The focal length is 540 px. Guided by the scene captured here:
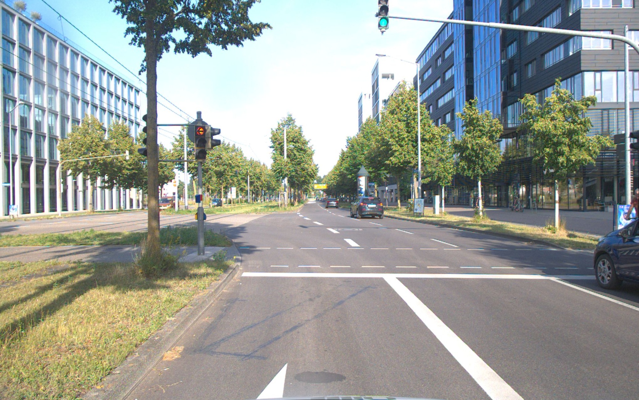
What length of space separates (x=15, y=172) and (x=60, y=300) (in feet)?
233

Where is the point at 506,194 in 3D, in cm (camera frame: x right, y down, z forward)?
(2062, -21, 6106)

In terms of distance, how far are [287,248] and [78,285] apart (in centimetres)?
782

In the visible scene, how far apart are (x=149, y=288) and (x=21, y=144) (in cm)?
7131

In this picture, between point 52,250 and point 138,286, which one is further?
point 52,250

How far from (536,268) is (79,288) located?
9.10m

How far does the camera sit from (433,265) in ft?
39.3

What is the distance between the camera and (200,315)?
6693mm

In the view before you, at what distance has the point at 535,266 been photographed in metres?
12.0

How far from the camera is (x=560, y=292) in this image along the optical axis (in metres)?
8.78

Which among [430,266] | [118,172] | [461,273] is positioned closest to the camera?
[461,273]

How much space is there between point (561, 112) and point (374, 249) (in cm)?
923

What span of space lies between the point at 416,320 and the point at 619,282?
172 inches

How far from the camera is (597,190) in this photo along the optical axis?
51813 millimetres

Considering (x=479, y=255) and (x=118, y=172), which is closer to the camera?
(x=479, y=255)

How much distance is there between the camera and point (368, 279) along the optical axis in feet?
32.8

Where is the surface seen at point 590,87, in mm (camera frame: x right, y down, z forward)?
(25567, -9999, 51763)

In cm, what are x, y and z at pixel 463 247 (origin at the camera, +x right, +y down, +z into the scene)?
(412, 145, 1599)

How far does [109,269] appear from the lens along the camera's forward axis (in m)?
10.6

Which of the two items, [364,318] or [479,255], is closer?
[364,318]

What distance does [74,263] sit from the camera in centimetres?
1173

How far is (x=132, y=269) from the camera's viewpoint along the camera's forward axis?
33.0 feet

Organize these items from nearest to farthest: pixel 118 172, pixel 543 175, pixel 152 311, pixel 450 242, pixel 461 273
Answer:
pixel 152 311 < pixel 461 273 < pixel 450 242 < pixel 543 175 < pixel 118 172
